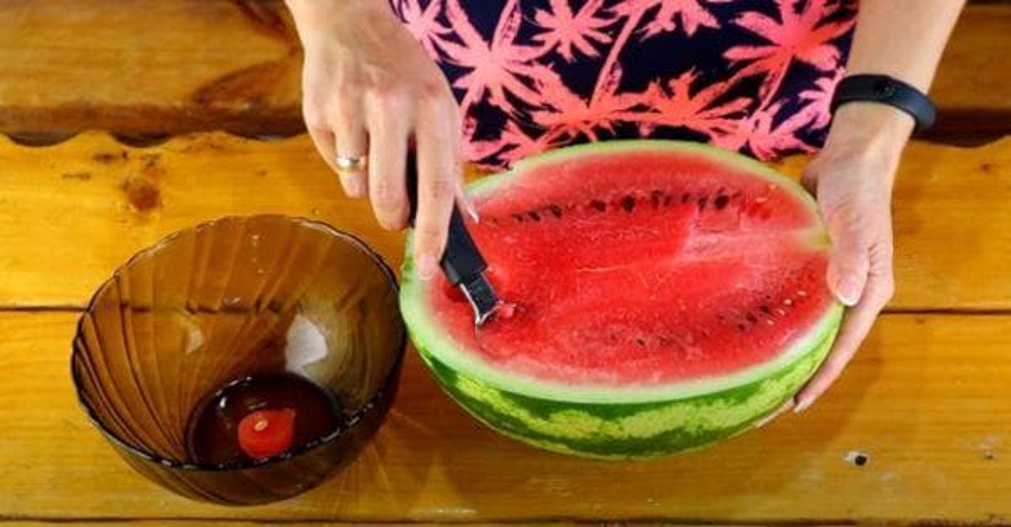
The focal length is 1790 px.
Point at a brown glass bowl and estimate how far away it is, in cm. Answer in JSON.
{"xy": [233, 337], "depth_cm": 118.6}
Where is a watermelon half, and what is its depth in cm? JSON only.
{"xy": [634, 300], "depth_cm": 111.5}
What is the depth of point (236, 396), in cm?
116.8
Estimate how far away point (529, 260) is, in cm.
114.2
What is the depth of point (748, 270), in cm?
113.5
